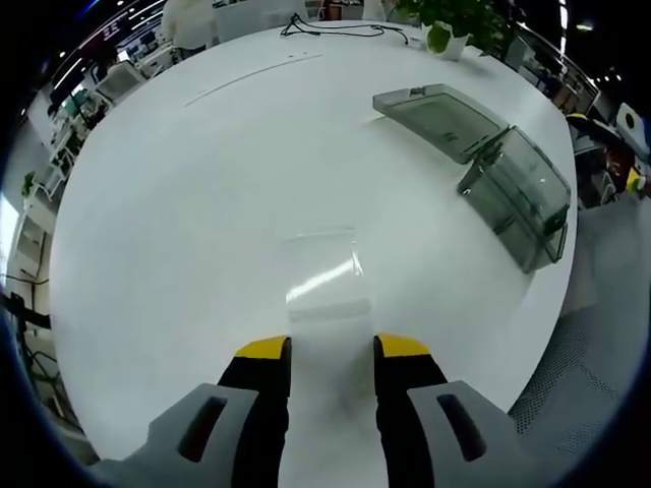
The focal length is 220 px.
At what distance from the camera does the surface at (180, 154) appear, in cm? Looks like 19.1 centimetres.
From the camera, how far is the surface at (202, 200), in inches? 6.4 inches.
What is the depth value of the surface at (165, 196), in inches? It's 6.5 inches away.
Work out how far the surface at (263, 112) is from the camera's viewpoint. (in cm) It's 21.6 centimetres away.
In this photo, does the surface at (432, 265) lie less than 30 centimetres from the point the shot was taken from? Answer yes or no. Yes.
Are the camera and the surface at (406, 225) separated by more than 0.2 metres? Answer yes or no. No.
